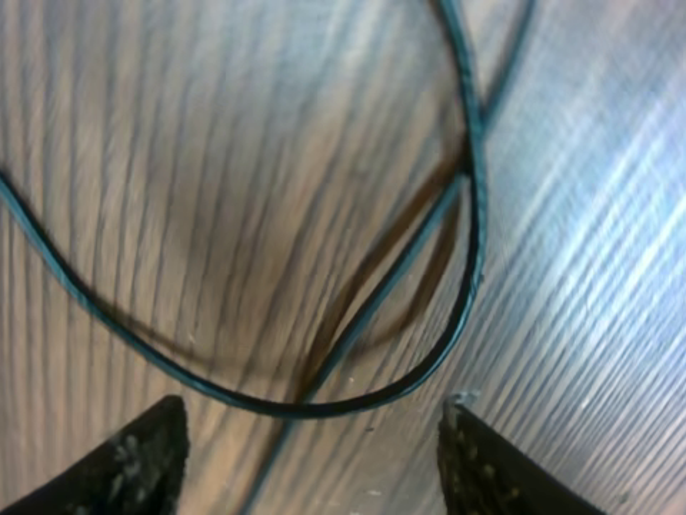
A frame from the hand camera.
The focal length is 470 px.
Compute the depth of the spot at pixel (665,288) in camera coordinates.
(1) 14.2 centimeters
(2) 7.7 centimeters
1
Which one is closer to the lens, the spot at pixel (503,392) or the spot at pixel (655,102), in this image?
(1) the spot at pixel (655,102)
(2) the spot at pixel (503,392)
1
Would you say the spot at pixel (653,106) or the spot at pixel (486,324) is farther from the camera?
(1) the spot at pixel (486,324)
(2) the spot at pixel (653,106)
1
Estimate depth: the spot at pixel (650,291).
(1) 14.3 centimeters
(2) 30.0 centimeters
1
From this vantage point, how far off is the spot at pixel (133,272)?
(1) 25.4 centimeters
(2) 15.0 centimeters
2
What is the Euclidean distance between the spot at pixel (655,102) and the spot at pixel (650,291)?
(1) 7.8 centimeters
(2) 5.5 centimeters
2
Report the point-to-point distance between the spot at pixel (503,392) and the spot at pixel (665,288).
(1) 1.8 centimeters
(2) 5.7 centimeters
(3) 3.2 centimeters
2
